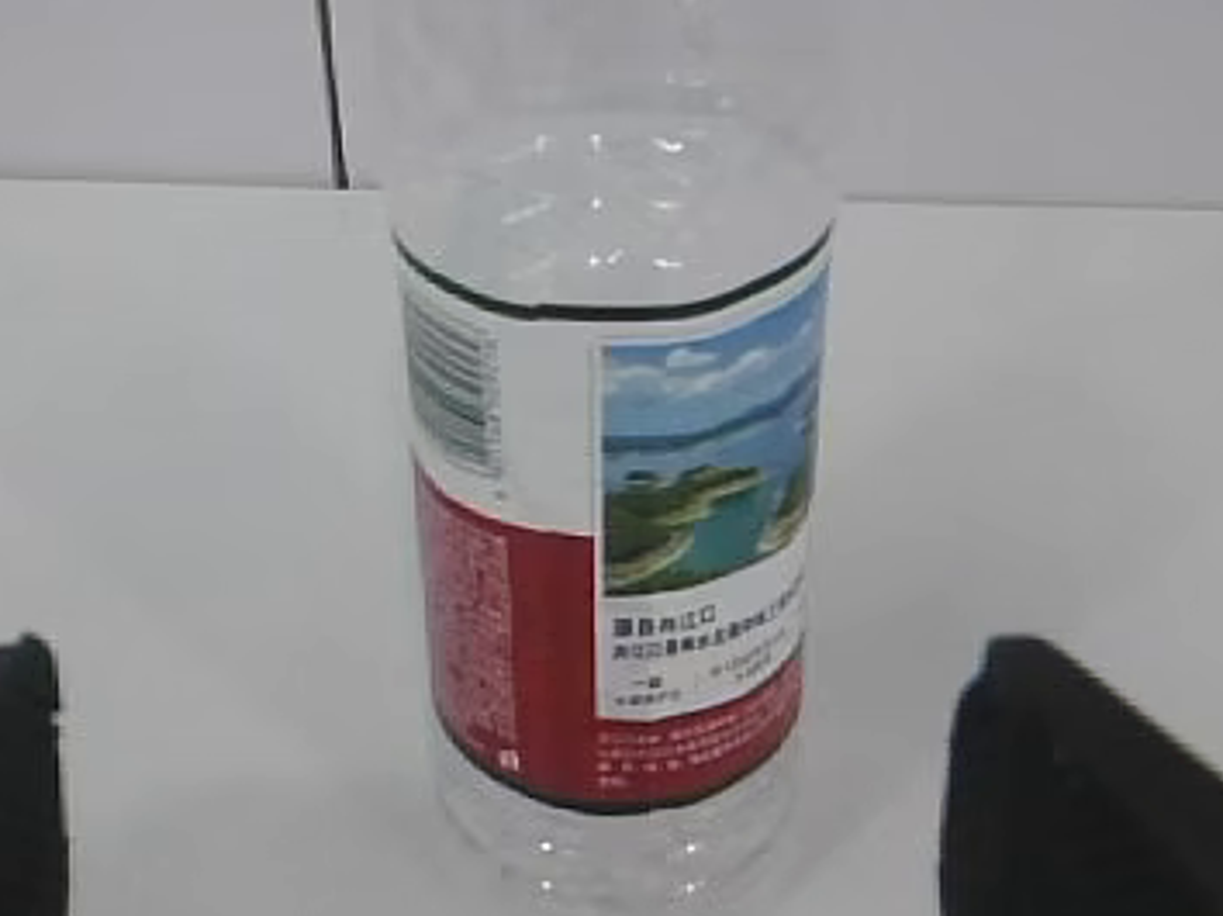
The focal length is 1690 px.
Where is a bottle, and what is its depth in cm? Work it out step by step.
Pixel: (606, 178)
Edges: (403, 274), (826, 238)
Apparent size = √((826 - 403)² + (274 - 238)²) = 425 px
True size ≈ 5.7 cm
Distance = focal length × true size / apparent size = 1690 × 5.7 / 425 = 22.7 cm
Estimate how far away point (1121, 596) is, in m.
0.352
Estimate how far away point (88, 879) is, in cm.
30.1
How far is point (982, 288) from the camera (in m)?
0.459
